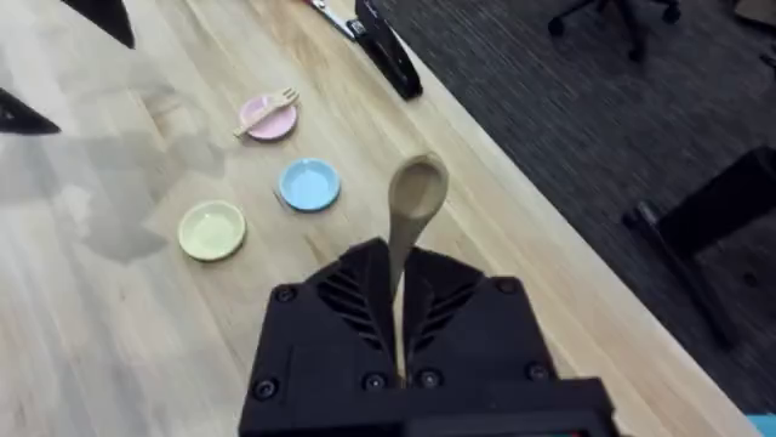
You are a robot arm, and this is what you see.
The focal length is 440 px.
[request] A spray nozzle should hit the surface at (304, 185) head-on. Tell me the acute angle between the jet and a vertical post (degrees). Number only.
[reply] 2
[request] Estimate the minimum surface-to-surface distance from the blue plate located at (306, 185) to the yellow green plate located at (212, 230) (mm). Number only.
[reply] 56
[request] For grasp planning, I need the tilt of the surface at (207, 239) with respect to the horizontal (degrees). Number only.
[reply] 4
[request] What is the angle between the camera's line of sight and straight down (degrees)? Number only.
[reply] 27
